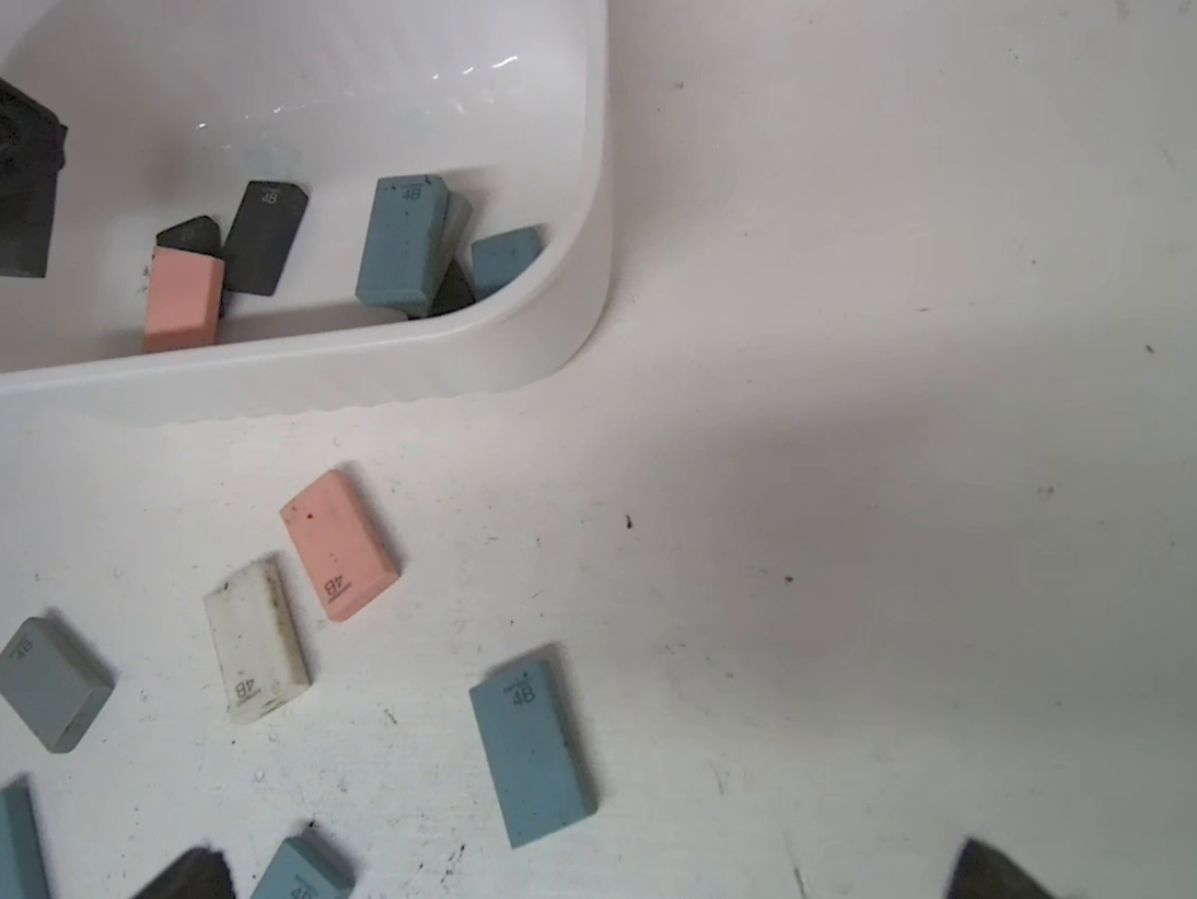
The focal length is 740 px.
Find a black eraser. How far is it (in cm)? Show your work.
Pixel: (270, 210)
Edge pixels: (240, 293), (280, 181)
Size in pixels = √((280 - 240)² + (293 - 181)²) = 119 px
Real size ≈ 4.7 cm
Depth = focal length × real size / size in pixels = 740 × 4.7 / 119 = 29.2 cm
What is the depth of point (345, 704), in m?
0.244
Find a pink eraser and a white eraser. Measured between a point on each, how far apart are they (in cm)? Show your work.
Pink eraser: at (336, 543), depth ≈ 25.1 cm
White eraser: at (248, 617), depth ≈ 25.1 cm
Gap across the image ≈ 3.8 cm
Depth gap = 25.1 - 25.1 = 0.0 cm
Straight-line distance = √(gap across the image² + depth gap²) = √(3.8² + 0.0²) = 3.8 cm
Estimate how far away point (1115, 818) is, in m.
0.185
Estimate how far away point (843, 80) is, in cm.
26.9
